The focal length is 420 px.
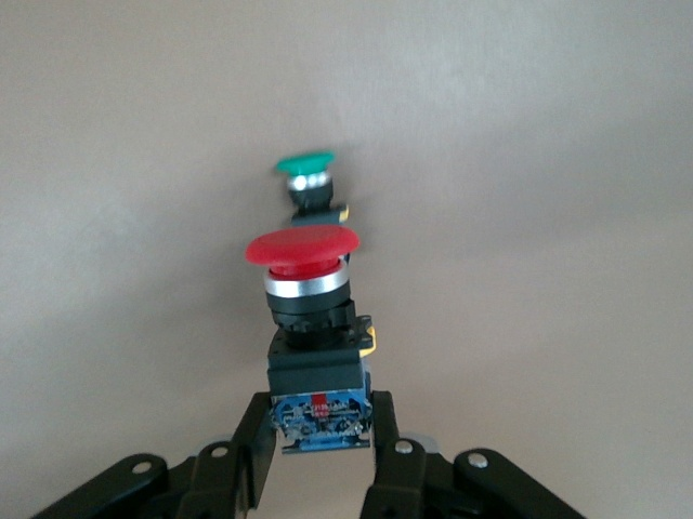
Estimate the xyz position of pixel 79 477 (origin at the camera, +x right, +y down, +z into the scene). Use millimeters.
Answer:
(-239, 192, 369)

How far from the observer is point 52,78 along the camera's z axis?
274 mm

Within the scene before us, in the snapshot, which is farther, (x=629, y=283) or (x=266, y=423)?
(x=629, y=283)

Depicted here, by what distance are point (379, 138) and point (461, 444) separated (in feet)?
0.88

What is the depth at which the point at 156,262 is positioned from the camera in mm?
312

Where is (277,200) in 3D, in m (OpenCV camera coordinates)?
(-0.051, -0.043, 0.299)

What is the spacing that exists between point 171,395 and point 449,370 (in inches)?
9.08

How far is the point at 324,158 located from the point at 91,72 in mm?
164

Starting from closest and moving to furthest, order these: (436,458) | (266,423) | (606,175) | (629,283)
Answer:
1. (436,458)
2. (266,423)
3. (606,175)
4. (629,283)

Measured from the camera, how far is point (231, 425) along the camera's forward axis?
355 mm

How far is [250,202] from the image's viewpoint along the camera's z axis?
11.81 inches

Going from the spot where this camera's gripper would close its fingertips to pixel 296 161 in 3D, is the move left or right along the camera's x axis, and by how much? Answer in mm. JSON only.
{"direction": "left", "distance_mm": 23}

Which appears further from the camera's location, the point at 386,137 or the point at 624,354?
the point at 624,354

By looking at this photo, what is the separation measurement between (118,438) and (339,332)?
31.2cm

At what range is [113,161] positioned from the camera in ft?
0.95

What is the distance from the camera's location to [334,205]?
0.30m

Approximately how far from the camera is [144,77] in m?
0.28

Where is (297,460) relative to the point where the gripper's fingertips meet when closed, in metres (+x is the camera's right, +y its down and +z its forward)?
(-0.035, 0.115, 0.201)

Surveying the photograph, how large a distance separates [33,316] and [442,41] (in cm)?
36.3

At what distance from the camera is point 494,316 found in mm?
327

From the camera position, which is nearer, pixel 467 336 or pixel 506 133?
pixel 506 133

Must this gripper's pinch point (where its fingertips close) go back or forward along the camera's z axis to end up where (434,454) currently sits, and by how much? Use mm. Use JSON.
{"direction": "back", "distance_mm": 41}

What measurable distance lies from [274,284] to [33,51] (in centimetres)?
26.2

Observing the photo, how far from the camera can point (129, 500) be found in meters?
0.10

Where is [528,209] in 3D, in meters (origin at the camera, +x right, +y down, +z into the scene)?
(0.130, -0.038, 0.303)

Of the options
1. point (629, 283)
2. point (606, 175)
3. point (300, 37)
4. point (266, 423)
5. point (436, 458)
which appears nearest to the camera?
point (436, 458)

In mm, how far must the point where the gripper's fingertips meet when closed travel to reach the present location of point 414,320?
176
